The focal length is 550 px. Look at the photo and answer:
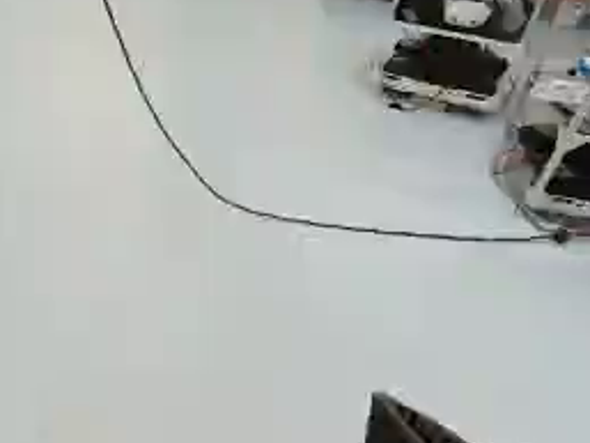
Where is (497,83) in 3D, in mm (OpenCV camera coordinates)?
(840, -591, 2805)

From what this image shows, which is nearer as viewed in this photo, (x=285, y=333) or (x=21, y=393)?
(x=21, y=393)

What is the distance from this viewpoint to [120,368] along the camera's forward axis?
48.61 inches

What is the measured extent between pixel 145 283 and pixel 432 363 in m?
0.77

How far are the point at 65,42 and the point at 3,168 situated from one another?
4.819 ft

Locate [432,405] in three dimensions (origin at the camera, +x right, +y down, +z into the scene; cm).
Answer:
(30.6, 42.7, 135.4)

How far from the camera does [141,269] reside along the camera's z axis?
5.075 ft

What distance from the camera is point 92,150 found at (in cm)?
207.5

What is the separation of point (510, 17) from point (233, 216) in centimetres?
163.4

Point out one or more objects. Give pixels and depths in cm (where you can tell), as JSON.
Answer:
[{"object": "floor", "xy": [14, 262], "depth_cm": 146.1}, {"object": "black cable", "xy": [384, 232]}]

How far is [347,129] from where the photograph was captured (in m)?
2.58

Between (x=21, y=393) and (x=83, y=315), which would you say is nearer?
(x=21, y=393)

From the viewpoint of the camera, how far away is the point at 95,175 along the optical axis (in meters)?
1.92

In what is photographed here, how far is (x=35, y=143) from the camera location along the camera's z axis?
204.8 cm

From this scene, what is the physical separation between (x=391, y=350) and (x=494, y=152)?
137.1cm

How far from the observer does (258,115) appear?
2.57 m

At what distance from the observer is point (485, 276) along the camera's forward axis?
6.010ft

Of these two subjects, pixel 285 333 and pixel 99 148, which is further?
pixel 99 148
